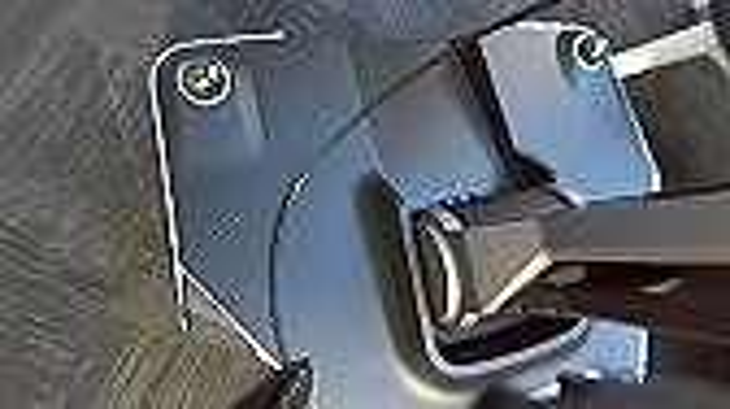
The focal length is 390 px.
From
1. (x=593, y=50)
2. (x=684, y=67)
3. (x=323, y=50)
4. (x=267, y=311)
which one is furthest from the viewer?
(x=684, y=67)

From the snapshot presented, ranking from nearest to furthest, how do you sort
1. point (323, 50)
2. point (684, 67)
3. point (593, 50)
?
point (323, 50) → point (593, 50) → point (684, 67)

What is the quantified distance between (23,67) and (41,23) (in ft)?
0.265

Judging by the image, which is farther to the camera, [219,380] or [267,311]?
[219,380]

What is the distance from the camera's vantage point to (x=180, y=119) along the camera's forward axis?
16.07 inches

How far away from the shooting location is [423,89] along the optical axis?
529 mm

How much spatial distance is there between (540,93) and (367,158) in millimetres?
296

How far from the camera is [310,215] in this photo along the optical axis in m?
0.416

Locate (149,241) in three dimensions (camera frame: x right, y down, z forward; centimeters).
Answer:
(-35.0, 4.4, 64.7)

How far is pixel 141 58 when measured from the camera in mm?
681

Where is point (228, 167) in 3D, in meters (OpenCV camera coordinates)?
(-0.139, -0.050, 0.411)

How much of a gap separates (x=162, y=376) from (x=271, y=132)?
17.44 inches

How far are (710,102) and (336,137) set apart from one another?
4.649 feet

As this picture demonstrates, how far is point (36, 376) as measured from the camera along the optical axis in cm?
56.3

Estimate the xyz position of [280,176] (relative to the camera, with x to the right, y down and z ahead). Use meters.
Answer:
(-0.086, -0.042, 0.422)

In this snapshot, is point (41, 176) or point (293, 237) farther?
point (41, 176)

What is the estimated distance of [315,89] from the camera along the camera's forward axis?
459mm

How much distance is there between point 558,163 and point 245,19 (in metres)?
0.615

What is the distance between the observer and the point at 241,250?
0.394 meters

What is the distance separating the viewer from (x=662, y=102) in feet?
3.790

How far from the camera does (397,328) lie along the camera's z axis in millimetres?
405

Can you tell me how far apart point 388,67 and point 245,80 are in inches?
7.67

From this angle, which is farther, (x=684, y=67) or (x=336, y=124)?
(x=684, y=67)
